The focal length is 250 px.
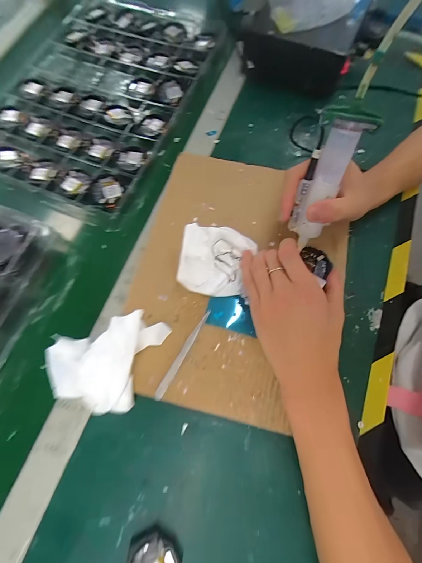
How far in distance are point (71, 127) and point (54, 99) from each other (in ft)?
0.257

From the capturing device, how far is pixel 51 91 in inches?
16.96

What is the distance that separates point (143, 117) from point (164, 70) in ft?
0.345

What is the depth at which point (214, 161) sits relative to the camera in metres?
0.362

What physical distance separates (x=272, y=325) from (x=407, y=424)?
0.307 meters

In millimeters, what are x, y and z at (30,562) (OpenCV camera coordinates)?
(-172, 269, 244)

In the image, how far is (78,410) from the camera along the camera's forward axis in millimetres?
277

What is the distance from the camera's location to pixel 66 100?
43.3 cm

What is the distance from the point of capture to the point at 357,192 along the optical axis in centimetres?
27.0

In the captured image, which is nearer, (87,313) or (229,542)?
(229,542)

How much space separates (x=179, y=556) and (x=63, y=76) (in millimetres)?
696

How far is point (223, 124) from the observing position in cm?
40.5

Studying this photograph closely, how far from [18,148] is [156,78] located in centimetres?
25.4

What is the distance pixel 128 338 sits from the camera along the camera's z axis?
27.6 centimetres

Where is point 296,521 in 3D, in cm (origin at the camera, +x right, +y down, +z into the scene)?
(8.3, 23.3, 24.7)

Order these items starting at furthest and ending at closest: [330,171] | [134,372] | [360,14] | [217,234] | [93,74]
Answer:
1. [93,74]
2. [360,14]
3. [217,234]
4. [134,372]
5. [330,171]

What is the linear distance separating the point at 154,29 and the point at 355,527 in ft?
2.438

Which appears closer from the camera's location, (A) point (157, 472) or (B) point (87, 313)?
(A) point (157, 472)

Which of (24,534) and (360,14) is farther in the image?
(360,14)

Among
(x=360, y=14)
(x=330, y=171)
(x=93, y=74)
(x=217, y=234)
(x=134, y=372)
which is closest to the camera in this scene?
(x=330, y=171)

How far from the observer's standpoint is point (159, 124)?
40.1 cm

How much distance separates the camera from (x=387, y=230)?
0.342 metres

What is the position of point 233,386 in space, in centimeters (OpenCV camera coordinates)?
(2.4, 11.4, 27.8)
